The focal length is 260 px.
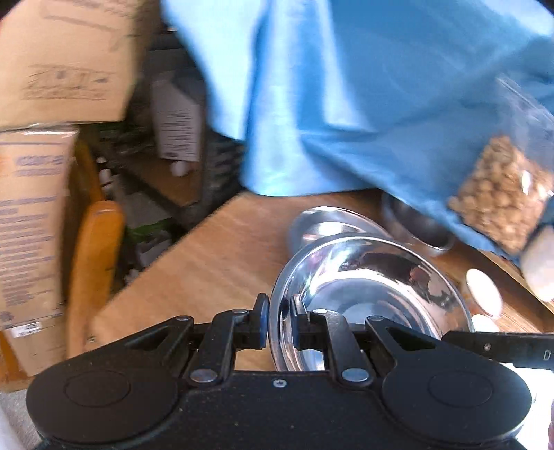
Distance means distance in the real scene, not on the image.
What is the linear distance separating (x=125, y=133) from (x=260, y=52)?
38.3cm

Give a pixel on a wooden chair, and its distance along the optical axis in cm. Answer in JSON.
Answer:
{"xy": [97, 263], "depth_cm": 25.1}

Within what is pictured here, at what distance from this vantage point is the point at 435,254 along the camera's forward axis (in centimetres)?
31.5

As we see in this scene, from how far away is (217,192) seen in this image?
36.4 cm

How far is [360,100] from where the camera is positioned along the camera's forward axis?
325 millimetres

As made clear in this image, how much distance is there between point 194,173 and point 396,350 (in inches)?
16.34

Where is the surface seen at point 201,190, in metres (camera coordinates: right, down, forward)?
(-0.103, -0.063, 0.323)

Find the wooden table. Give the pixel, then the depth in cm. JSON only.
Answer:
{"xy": [225, 249], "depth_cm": 28.0}

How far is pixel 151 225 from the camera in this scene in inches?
24.27

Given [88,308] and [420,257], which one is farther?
[88,308]

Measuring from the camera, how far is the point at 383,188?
353mm

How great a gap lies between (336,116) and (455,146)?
0.208 metres

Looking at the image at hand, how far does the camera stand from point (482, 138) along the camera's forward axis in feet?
0.987

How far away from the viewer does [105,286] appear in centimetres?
28.6

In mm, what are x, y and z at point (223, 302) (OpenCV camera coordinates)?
(-54, 59, 237)

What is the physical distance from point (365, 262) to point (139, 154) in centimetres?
43.8

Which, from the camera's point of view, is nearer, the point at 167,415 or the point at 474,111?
the point at 167,415

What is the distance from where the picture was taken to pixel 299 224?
304 millimetres
